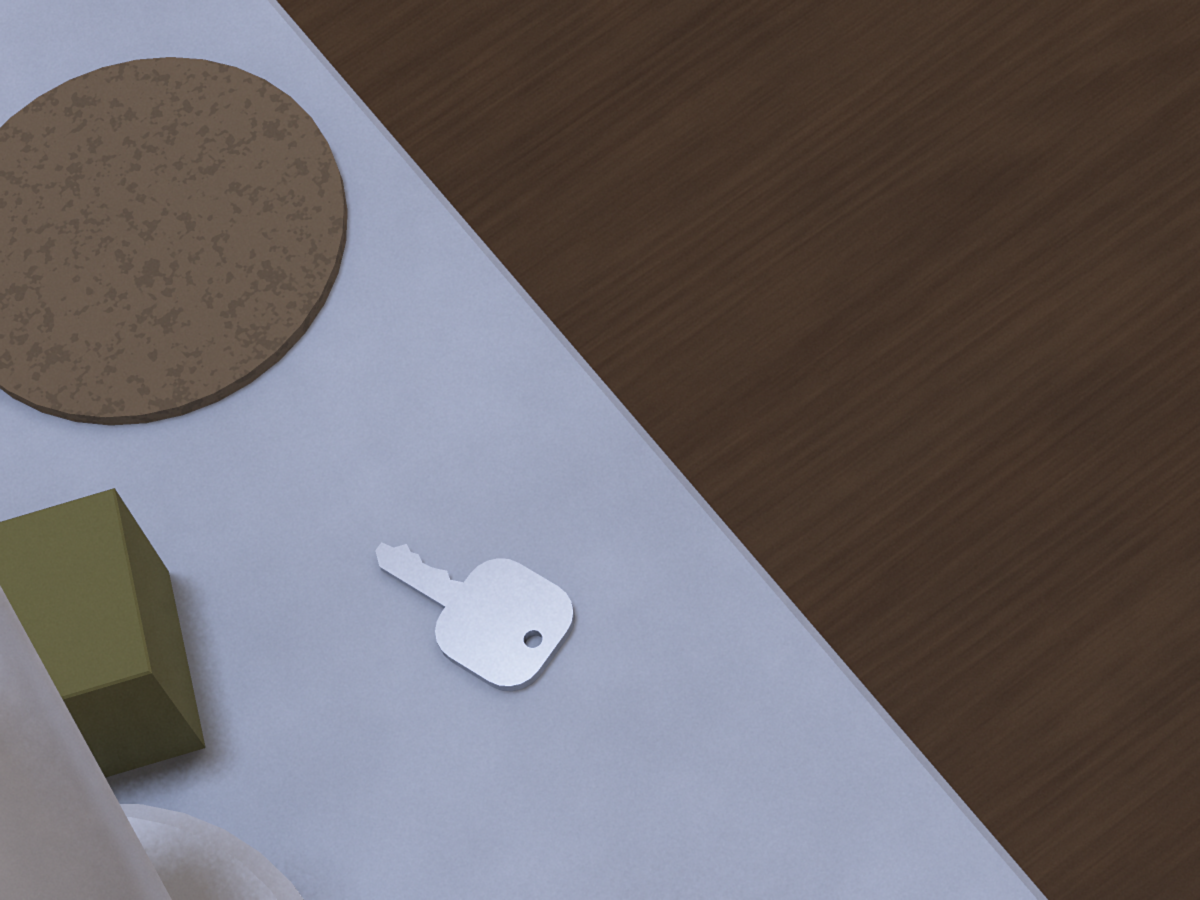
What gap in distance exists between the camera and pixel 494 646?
1.929 feet

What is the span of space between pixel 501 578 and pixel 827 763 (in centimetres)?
7.9

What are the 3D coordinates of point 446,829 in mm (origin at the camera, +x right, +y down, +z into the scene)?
(-31, 77, 575)

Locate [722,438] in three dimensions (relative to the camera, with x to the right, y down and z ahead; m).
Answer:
(0.069, -0.006, 1.604)

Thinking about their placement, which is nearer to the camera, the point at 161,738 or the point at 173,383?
the point at 161,738

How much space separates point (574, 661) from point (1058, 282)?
1.076 meters

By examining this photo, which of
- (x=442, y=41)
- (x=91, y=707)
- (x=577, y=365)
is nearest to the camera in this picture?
(x=91, y=707)

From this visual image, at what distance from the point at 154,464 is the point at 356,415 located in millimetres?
46

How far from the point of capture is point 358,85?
1745 millimetres

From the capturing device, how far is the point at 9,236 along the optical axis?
2.128 feet

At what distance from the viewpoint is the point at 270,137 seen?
65.1 centimetres

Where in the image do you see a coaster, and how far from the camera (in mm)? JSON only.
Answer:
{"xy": [160, 239], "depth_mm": 643}

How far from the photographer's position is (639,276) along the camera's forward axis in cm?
165.8

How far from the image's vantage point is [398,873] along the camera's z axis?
572mm

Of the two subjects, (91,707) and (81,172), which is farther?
(81,172)

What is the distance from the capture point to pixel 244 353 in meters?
0.626

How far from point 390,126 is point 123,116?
3.530ft

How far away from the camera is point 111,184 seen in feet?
2.137
